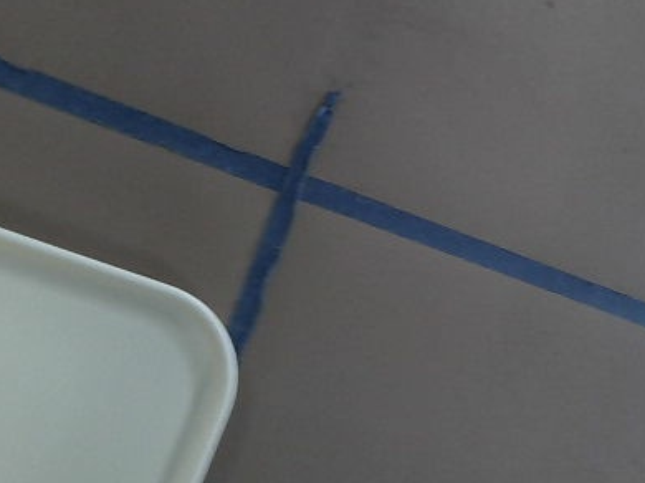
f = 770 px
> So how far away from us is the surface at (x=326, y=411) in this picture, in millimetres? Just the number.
294
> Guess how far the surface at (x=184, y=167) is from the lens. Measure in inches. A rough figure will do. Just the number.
11
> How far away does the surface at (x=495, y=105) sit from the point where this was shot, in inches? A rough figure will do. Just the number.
12
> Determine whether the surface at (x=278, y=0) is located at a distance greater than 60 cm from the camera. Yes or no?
No.
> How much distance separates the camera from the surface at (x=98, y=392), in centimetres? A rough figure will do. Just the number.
27
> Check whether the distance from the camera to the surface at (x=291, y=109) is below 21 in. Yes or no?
Yes.
